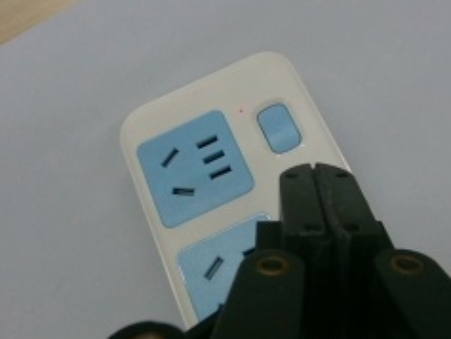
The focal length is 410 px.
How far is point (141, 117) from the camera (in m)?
0.154
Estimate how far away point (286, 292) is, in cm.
6.5
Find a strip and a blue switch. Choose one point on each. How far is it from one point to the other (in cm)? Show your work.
Strip: at (200, 170), depth ≈ 14.4 cm
Blue switch: at (278, 128), depth ≈ 14.7 cm
Gap across the image ≈ 3.1 cm
Depth gap = 14.7 - 14.4 = 0.3 cm
Straight-line distance = √(gap across the image² + depth gap²) = √(3.1² + 0.3²) = 3.1 cm
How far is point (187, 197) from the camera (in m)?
0.142
